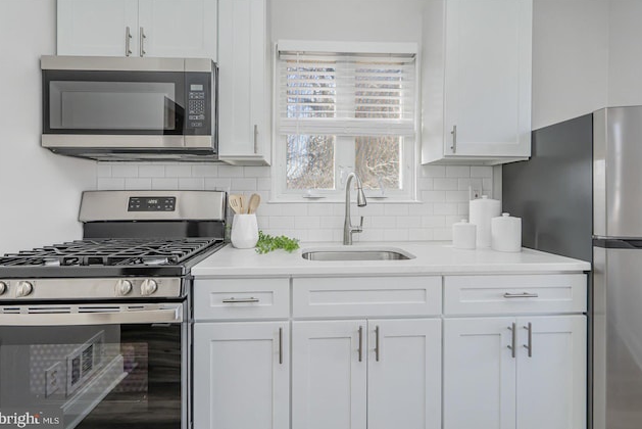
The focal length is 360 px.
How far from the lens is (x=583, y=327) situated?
5.17ft

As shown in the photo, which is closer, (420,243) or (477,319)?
(477,319)

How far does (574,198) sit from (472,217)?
52 centimetres

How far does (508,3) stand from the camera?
1.89 m

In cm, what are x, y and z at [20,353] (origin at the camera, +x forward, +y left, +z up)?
(126, 106, -49)

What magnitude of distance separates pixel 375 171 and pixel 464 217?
2.12 feet

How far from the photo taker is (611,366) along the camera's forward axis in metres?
1.50

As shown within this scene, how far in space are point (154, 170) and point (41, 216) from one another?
0.62 metres

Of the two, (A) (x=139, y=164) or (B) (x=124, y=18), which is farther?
(A) (x=139, y=164)

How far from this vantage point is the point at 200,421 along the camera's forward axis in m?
1.46

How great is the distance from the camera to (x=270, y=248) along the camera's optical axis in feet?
6.18

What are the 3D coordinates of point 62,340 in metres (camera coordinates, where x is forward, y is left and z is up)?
(1.26, 0.92, -0.45)

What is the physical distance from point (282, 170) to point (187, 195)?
594 mm

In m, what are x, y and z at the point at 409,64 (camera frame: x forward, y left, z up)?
(2.25, -0.56, 0.95)

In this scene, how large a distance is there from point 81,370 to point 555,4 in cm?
315

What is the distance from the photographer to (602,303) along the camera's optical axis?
1507 millimetres

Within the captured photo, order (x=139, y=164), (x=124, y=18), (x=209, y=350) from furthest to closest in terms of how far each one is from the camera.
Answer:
1. (x=139, y=164)
2. (x=124, y=18)
3. (x=209, y=350)

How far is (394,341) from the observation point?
5.00 ft

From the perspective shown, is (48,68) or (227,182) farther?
(227,182)

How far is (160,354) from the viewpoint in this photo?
1.31 m

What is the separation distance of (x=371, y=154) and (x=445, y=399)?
144cm

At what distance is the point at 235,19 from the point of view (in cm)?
181

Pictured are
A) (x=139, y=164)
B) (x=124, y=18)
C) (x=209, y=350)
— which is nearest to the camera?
(x=209, y=350)
